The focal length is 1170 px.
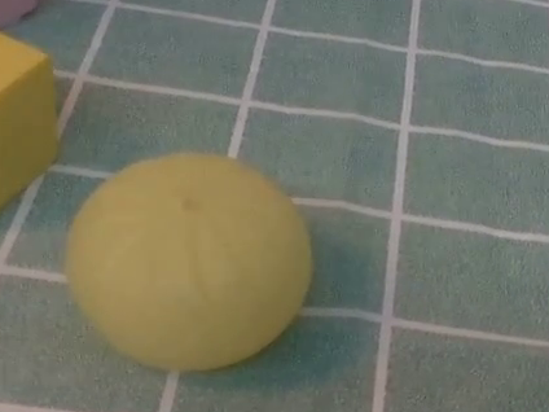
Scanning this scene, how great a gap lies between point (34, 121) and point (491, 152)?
5.09 inches

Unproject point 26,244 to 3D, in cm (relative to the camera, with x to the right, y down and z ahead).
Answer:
(-6.2, 1.0, 30.5)

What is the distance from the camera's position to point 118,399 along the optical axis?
271 mm

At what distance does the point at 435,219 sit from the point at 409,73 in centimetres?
6.7

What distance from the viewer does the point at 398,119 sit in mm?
353

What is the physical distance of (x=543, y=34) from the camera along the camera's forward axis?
1.284ft

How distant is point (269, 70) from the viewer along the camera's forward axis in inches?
14.40

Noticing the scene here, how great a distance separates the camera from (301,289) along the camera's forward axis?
0.275 m

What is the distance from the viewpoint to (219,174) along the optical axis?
0.910 ft

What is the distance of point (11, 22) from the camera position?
0.371 m

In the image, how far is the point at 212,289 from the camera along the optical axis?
259 millimetres

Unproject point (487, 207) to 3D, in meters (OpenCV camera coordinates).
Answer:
(0.060, 0.000, 0.326)

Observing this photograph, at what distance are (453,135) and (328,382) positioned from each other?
0.104 m

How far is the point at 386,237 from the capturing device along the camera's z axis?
1.032 ft

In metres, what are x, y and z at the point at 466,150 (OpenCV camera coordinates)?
(0.057, -0.016, 0.344)

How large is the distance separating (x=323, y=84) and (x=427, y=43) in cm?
4.4

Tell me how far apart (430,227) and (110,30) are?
0.407 feet
